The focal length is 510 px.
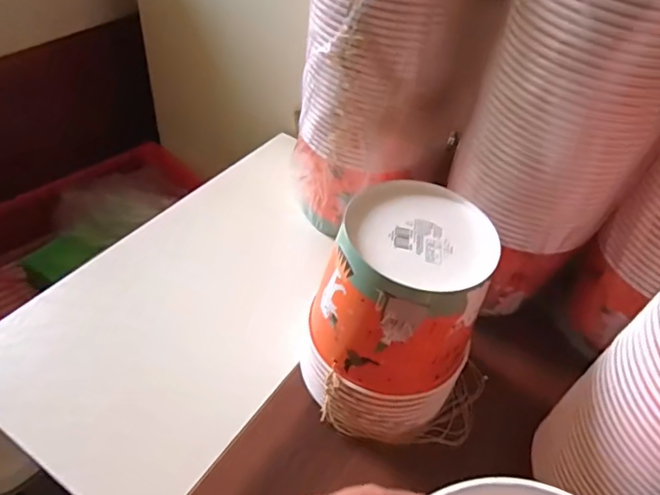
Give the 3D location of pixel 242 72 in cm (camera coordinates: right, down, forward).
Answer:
(-22.4, -44.6, 129.6)

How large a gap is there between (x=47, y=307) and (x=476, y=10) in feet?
1.83

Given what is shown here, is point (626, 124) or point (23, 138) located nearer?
point (626, 124)

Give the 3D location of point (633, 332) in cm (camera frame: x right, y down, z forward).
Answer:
(24.2, 6.8, 40.6)

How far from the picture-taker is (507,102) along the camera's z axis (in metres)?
0.46

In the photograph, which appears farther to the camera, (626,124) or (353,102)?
(353,102)

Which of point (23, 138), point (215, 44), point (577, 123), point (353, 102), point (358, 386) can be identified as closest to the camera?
point (577, 123)

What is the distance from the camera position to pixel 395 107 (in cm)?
50.9

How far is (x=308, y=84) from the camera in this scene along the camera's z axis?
584 millimetres

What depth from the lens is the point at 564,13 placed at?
1.267 feet

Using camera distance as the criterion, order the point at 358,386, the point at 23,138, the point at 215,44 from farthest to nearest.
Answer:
the point at 215,44, the point at 23,138, the point at 358,386

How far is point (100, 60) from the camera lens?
1.06 meters

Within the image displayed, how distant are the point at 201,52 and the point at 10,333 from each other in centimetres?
86.3

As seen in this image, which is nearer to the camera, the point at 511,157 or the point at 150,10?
the point at 511,157

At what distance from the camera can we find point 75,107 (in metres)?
1.07

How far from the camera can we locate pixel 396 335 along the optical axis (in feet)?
1.35

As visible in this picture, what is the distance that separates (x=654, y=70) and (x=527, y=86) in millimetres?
93

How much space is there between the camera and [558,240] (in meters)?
0.52

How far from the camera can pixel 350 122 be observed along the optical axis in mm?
556

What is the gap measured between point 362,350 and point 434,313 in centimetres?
7.6

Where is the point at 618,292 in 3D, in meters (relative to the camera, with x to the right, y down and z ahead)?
(0.299, 0.046, 0.526)

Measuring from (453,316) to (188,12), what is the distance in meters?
1.01

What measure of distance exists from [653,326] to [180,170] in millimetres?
976
